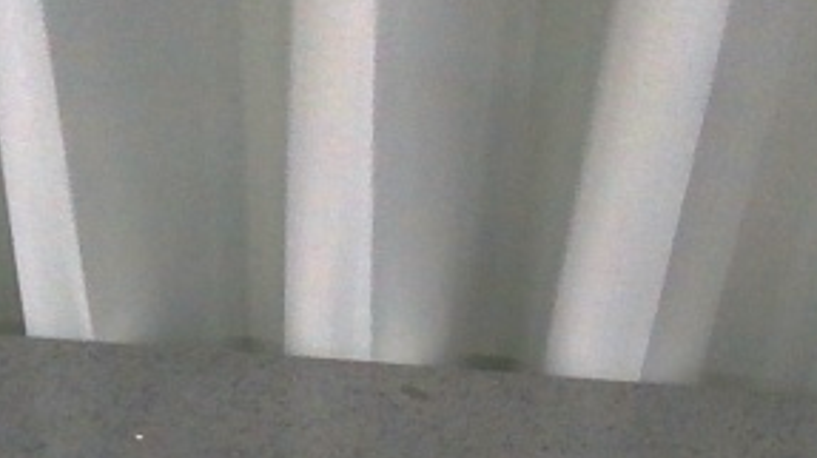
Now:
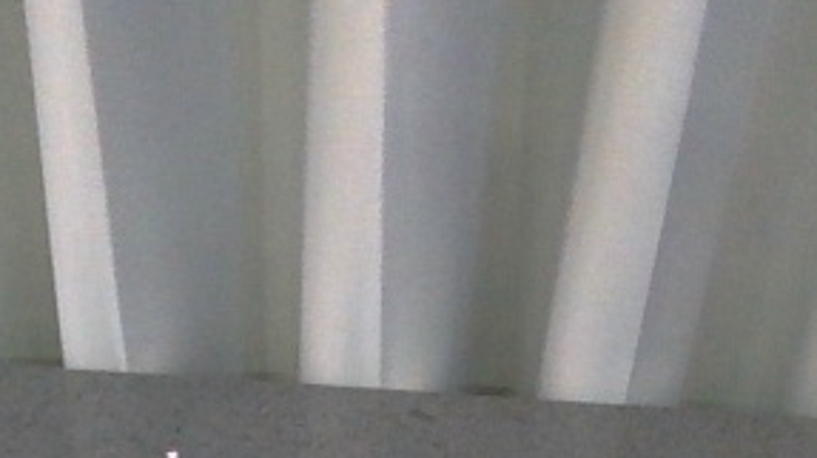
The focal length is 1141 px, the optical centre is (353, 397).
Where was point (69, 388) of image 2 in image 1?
[28, 359]
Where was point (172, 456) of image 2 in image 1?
[138, 438]
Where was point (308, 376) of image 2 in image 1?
[293, 347]
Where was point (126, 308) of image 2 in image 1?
[91, 273]
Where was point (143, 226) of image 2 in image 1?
[108, 182]
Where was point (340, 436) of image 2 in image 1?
[325, 417]
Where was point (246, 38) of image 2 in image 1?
out of view
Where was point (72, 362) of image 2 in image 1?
[34, 329]
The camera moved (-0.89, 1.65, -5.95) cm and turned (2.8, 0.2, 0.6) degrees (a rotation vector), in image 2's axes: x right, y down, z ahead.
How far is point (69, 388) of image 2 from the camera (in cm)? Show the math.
Match in image 1: (28, 359)
Lens distortion: small
Corrected for the turn = (28, 359) rotated by (-2.8, -0.2, -0.6) degrees = (24, 418)
Shift in x = 24 − 69 = -45 px
Pixels from centre = 24 − 353 = -329 px
Depth = (focal length × move right − pixels from centre × move ahead) / shift = (1141 × (-0.89) − (-329) × (-5.95)) / (-45) = (-1015.49 − 1957.55) / (-45) = -2973.04 / (-45) = 66.1 cm
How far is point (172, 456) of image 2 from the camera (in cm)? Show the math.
Match in image 1: (138, 438)
Lens distortion: small
Corrected for the turn = (138, 438) rotated by (-2.8, -0.2, -0.6) degrees = (134, 496)
Shift in y = 496 − 456 = 40 px
Pixels from centre = 496 − 397 = 99 px
Depth = (focal length × move down − pixels from centre × move ahead) / shift = (1141 × 1.65 − 99 × (-5.95)) / 40 = (1882.65 − (-589.05)) / 40 = 2471.7 / 40 = 61.8 cm
